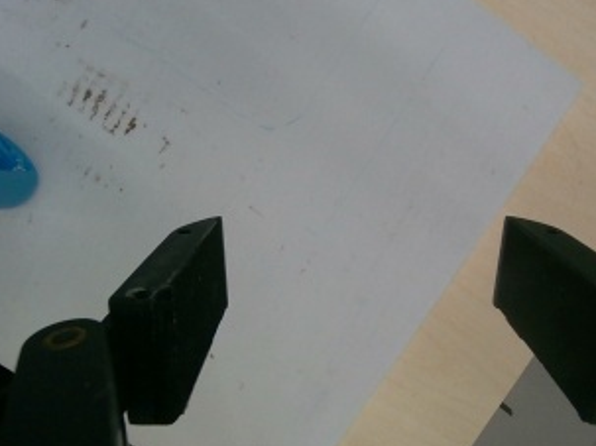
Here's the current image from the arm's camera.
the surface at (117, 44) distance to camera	374 millimeters
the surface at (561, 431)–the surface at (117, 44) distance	1346 millimeters
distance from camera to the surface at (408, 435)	400 millimeters
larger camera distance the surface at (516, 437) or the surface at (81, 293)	the surface at (516, 437)
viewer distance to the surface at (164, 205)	380 millimeters
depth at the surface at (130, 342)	73 millimeters
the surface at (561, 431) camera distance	1110 millimeters
